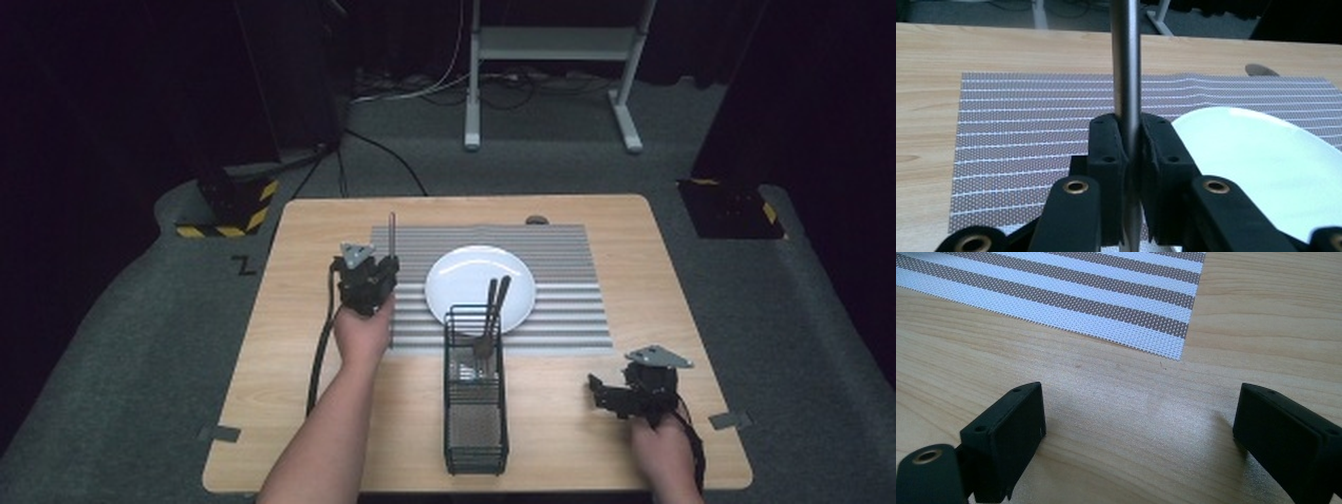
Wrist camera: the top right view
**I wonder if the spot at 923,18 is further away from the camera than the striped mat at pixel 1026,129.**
Yes.

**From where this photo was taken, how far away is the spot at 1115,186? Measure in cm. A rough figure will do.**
Around 8 cm.

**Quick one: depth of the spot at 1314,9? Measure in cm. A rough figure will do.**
Around 123 cm.

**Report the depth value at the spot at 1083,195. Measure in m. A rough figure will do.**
Around 0.07 m.

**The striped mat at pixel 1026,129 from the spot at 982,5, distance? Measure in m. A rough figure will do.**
Around 1.63 m.

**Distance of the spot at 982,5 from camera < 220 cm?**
Yes.

